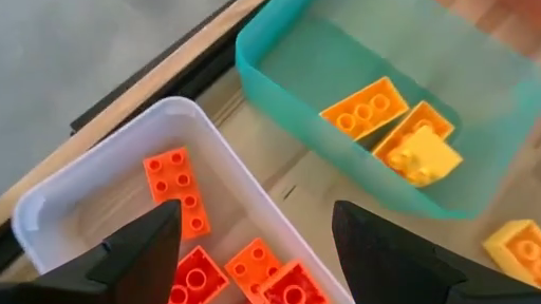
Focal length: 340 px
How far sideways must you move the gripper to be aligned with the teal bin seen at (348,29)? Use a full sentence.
Compared with the fingertips, the teal bin seen at (348,29) sits off to the side by 92mm right.
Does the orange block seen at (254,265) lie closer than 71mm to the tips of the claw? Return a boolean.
False
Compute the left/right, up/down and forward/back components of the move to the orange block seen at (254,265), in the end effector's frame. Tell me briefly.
It's 5mm right, 92mm down and 97mm forward in the gripper's frame.
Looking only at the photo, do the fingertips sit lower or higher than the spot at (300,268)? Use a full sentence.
The fingertips are higher in the photo.
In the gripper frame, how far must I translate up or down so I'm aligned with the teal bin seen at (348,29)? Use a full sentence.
Measured in the wrist cam image, the teal bin seen at (348,29)'s vertical distance from the end effector's aim line is 60mm up.
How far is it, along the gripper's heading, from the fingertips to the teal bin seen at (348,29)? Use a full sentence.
To be level with the teal bin seen at (348,29), the gripper must still advance 227mm.
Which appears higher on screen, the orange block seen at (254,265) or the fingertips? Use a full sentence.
In the photo, the fingertips appear higher than the orange block seen at (254,265).
